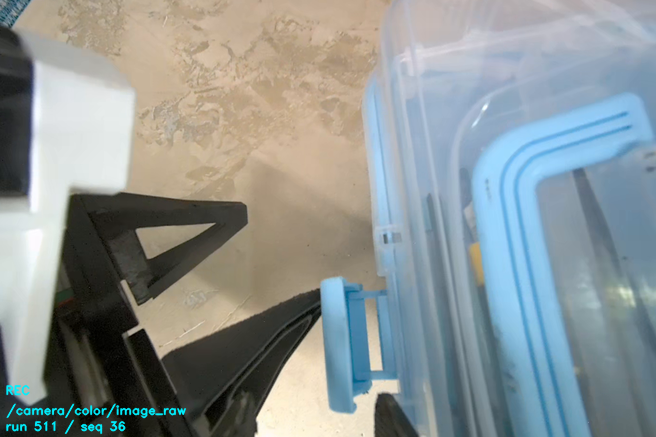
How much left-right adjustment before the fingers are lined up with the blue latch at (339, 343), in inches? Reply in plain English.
Should be 0.5 inches to the right.
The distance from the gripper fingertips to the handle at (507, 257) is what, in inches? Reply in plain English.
The fingertips are 3.0 inches from the handle at (507, 257).
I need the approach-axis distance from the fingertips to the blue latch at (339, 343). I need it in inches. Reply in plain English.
The blue latch at (339, 343) is 1.7 inches ahead.
